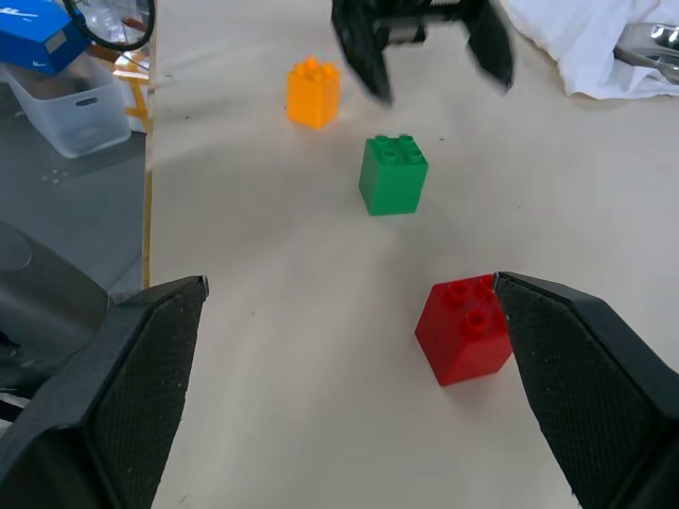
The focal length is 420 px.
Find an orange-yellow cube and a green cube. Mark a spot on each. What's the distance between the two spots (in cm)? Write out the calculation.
Orange-yellow cube: pixel (312, 80), depth ≈ 30.5 cm
Green cube: pixel (395, 169), depth ≈ 23.9 cm
Gap across the image ≈ 9.3 cm
Depth gap = 30.5 − 23.9 = 6.6 cm
Total distance = √(gap across the image² + depth gap²) = √(9.3² + 6.6²) = 11.4 cm
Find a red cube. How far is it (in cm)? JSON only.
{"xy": [460, 333], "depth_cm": 16.4}
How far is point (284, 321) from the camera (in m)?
0.202
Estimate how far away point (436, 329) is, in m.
0.182
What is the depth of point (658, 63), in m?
0.448
